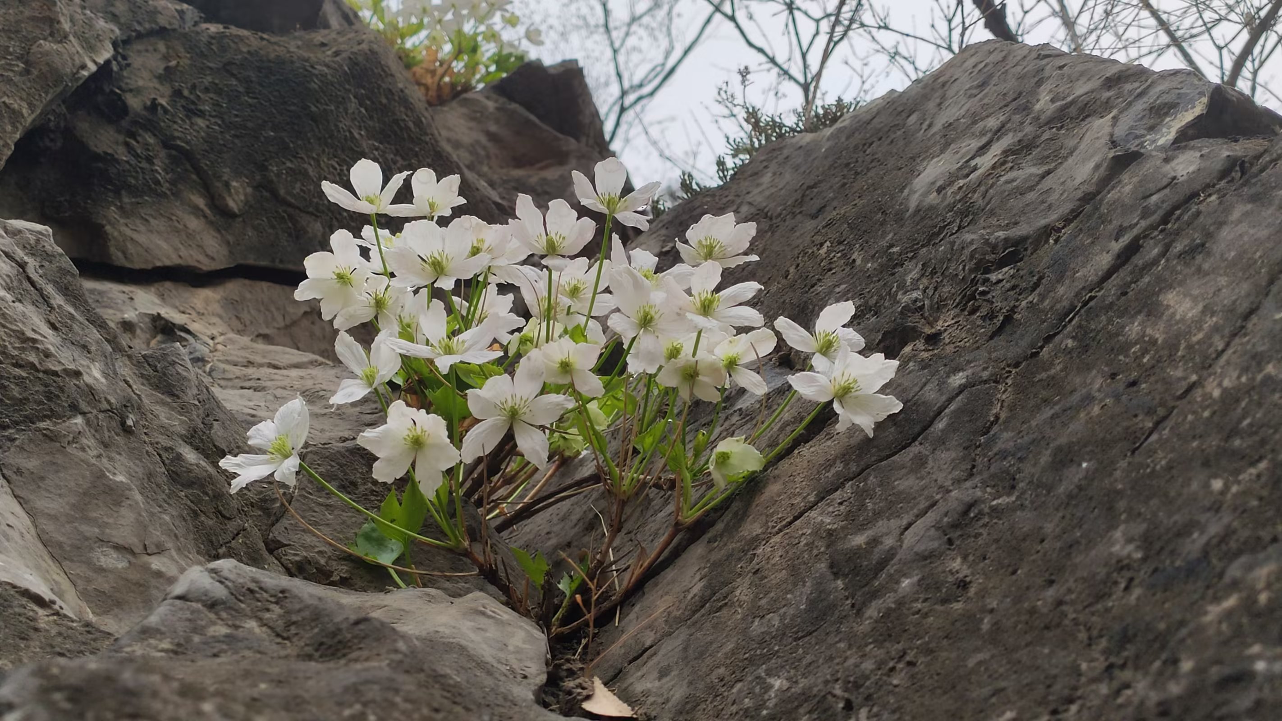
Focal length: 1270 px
**Question:** How far does the green stem at <371, 514> sit from the white flower at <851, 388>? (Unit: cm)
**Answer:** Best guess: 15.8 centimeters.

**Question:** Whats the length of the white flower at <851, 388>
(Unit: cm)
**Answer:** close to 3.6 centimeters

**Question:** Could you estimate how far the green stem at <371, 514> is from the camera? (Unit: cm)
**Answer:** It's about 41.0 centimeters away.

**Question:** Depth to the white flower at <851, 388>, please. (Unit: cm)
**Answer:** Estimated at 39.3 centimeters.

